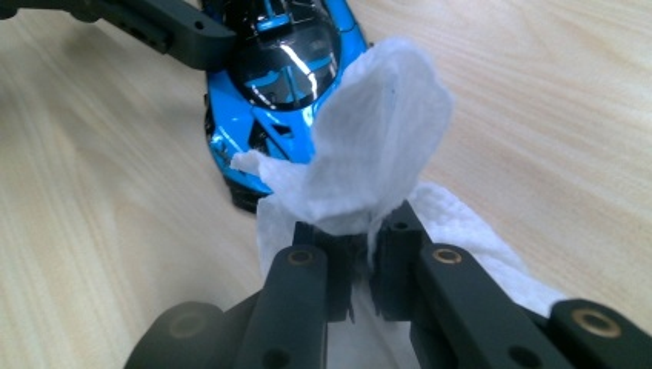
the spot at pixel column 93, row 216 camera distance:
13.5 cm
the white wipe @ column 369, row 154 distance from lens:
7.3 cm
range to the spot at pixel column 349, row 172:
7.4 cm
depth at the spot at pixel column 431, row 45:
15.0 cm
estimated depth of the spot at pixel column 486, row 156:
12.0 cm
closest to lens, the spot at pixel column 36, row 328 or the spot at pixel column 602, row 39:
The spot at pixel column 36, row 328
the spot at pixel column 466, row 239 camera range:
8.6 cm
